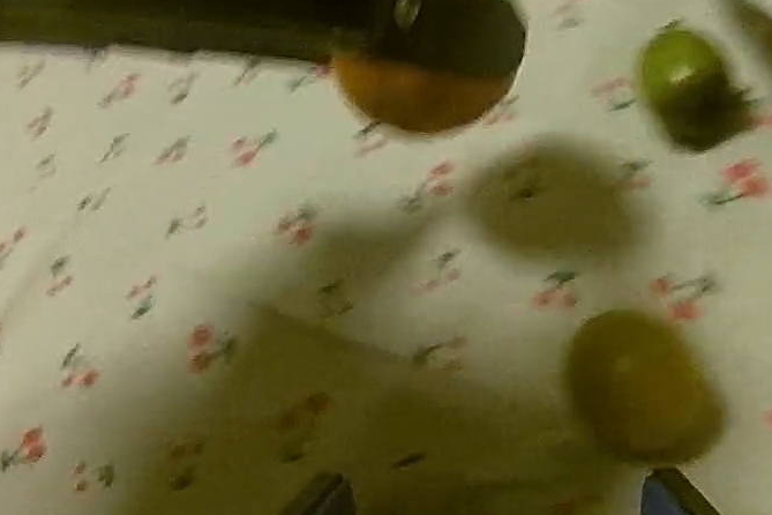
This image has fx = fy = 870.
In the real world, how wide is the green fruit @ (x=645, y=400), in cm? 2.7 centimeters
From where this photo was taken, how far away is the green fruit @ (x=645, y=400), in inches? 6.7 inches
